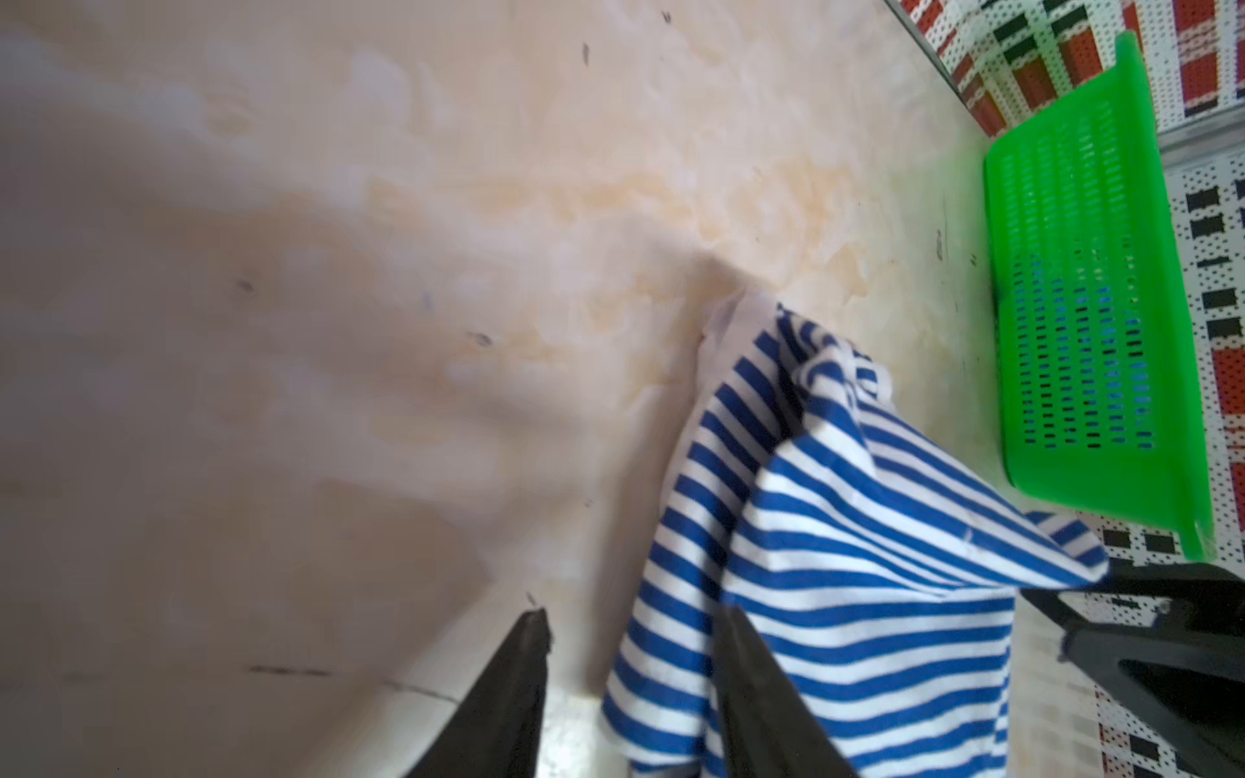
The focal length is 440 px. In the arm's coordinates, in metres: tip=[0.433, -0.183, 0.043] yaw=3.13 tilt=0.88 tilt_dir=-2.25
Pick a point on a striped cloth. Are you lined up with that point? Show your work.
Striped cloth: at (808, 538)
Spot straight below the gripper: (555, 603)
Offset right in the image ≈ 0.061 m
Offset up in the image ≈ 0.015 m
Image right, in the arm's axes = (cos(yaw), sin(yaw)) = (cos(3.13), sin(3.13)) = (-1.000, 0.012)
Image up, in the arm's axes = (-sin(yaw), cos(yaw)) = (-0.012, -1.000)
Move = offset right · image right + offset up · image up = 0.061 · (-1.000, 0.012) + 0.015 · (-0.012, -1.000) = (-0.061, -0.014) m
New position = tip + move = (0.433, -0.183) + (-0.061, -0.014) = (0.372, -0.197) m
Length of the move = √((-0.061)² + (-0.014)²) = 0.063 m
Lined up (within 0.02 m)? 0.063 ≥ 0.02, so no
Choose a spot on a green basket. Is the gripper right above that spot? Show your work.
Green basket: at (1077, 270)
Spot straight below the gripper: (555, 603)
Offset right in the image ≈ 0.399 m
Offset up in the image ≈ 0.173 m
Image right, in the arm's axes = (cos(yaw), sin(yaw)) = (cos(3.13), sin(3.13)) = (-1.000, 0.012)
Image up, in the arm's axes = (-sin(yaw), cos(yaw)) = (-0.012, -1.000)
Move = offset right · image right + offset up · image up = 0.399 · (-1.000, 0.012) + 0.173 · (-0.012, -1.000) = (-0.401, -0.168) m
New position = tip + move = (0.433, -0.183) + (-0.401, -0.168) = (0.032, -0.351) m
Length of the move = √((-0.401)² + (-0.168)²) = 0.435 m
Lined up (within 0.02 m)? 0.435 ≥ 0.02, so no
